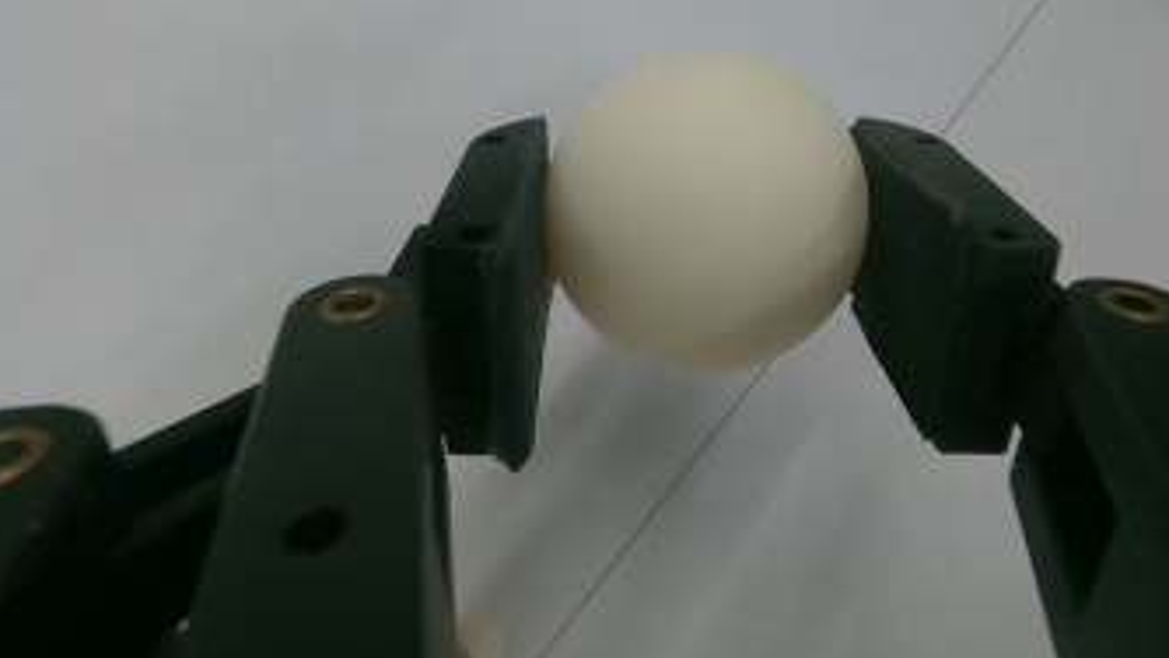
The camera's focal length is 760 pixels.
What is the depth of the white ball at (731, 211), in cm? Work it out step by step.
Physical span ≈ 4.3 cm
Edges: (547, 211), (866, 211)
Span in the image = 866 - 547 = 319 px
Distance = focal length · physical span / span in the image = 760 · 4.3 / 319 = 10.2 cm
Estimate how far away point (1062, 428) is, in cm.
7.5
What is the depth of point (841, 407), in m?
0.142
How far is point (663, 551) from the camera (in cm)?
12.8
